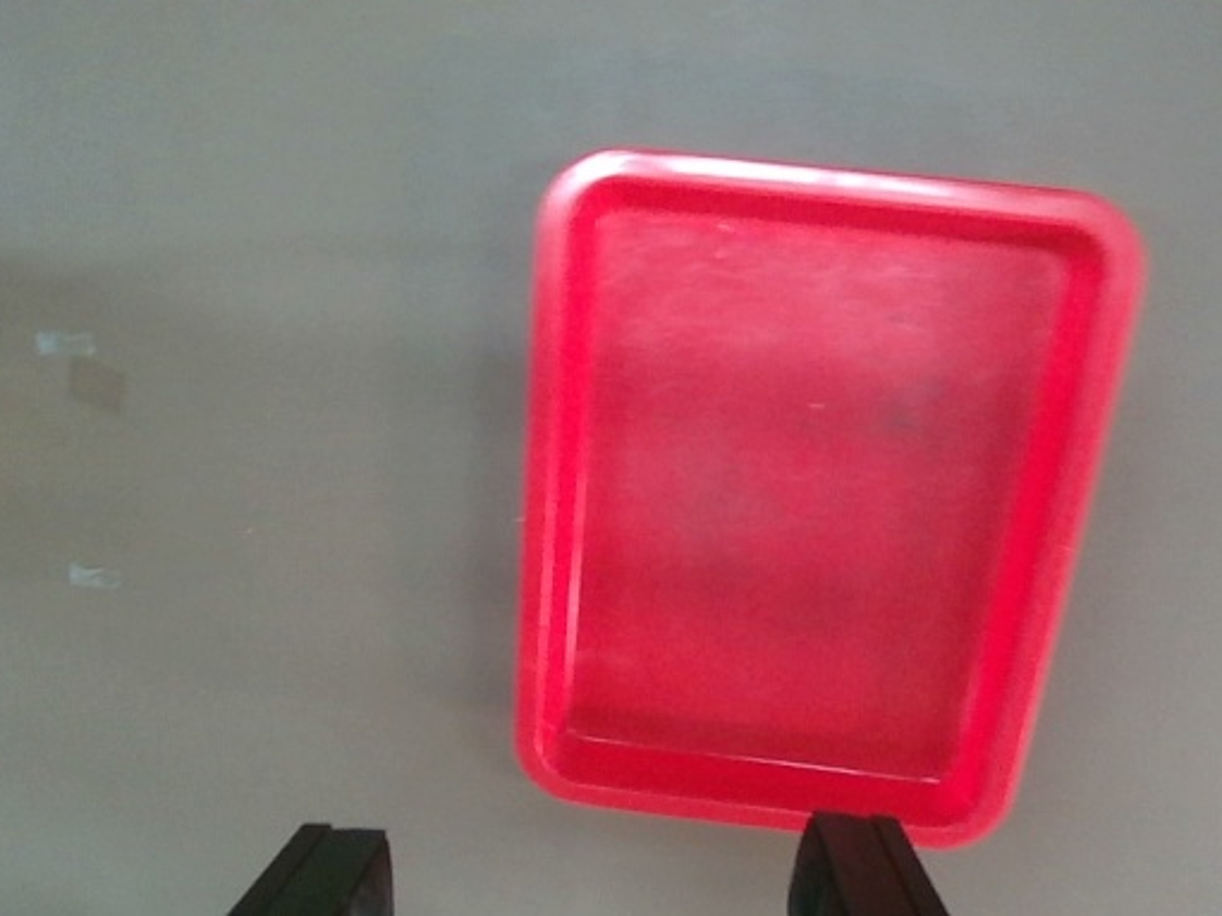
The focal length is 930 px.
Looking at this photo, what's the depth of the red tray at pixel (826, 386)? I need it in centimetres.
The depth is 45 centimetres.
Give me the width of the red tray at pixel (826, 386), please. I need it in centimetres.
It measures about 26 centimetres.
